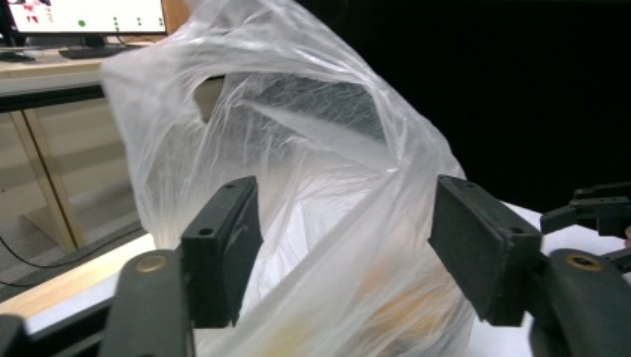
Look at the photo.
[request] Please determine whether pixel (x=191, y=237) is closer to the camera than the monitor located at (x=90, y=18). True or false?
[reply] true
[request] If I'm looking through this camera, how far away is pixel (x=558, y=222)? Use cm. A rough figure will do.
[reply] 35 centimeters
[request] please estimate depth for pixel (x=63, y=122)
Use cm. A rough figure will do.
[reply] 122 centimeters
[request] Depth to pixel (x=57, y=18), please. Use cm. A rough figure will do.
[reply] 133 centimeters
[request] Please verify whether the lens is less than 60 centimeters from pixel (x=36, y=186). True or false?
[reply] false
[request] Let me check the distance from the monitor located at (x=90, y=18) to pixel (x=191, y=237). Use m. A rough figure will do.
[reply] 1.82 meters
